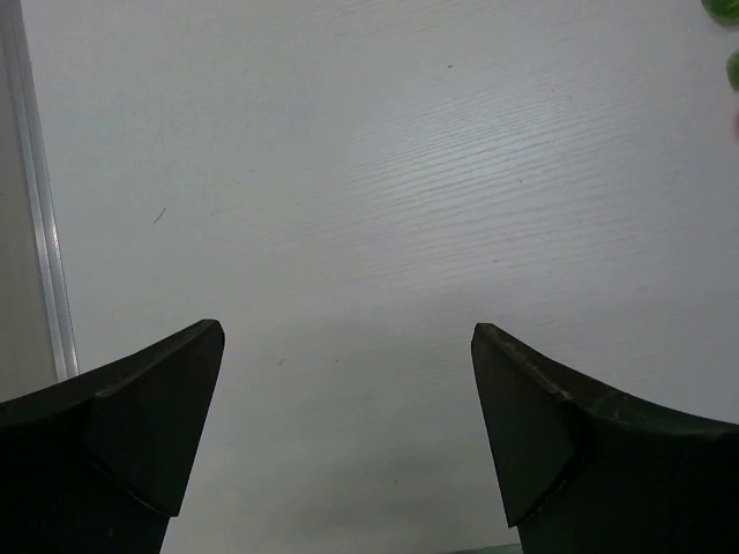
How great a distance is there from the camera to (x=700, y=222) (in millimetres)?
252

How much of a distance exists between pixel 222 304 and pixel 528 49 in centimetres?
25.4

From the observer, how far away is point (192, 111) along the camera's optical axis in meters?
0.318

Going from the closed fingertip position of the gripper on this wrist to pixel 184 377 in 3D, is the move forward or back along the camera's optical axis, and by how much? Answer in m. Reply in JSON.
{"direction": "back", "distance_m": 0.029}

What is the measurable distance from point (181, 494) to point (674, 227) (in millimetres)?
278

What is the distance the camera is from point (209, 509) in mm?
305

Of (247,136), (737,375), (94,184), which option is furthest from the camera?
(94,184)

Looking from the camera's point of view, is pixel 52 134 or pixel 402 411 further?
pixel 52 134

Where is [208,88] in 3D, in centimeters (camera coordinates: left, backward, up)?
(10.7, -31.6, 13.5)

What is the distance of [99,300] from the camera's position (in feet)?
1.074

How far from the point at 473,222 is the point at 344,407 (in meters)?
0.142

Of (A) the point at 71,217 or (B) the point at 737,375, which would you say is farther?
(A) the point at 71,217

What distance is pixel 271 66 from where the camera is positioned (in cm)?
30.7

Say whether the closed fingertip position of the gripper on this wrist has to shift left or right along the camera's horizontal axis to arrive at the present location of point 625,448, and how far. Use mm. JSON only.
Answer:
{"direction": "right", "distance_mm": 43}

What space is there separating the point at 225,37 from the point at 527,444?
0.326 m

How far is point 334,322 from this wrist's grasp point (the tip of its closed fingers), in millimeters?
143

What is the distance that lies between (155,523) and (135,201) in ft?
0.895

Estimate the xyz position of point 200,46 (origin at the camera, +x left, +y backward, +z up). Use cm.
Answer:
(11.4, -31.8, 16.6)

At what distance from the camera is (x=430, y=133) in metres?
0.284

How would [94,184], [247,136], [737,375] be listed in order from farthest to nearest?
[94,184], [247,136], [737,375]

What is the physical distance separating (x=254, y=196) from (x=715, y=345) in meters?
0.290

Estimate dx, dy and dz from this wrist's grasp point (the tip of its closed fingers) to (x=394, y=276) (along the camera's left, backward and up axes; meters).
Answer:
(-0.026, -0.136, 0.020)

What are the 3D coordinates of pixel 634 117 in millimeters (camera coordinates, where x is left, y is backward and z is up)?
(-159, -261, 96)

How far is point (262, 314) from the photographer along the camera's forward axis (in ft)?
0.990

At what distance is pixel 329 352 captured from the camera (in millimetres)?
292

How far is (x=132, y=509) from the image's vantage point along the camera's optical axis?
9.4 cm

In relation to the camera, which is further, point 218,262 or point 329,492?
point 218,262
